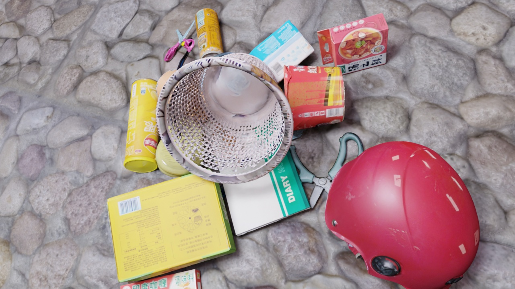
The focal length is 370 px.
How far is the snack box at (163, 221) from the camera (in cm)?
69.3
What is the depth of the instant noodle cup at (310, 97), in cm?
72.1
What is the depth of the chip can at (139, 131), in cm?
83.8
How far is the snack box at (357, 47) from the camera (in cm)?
74.7
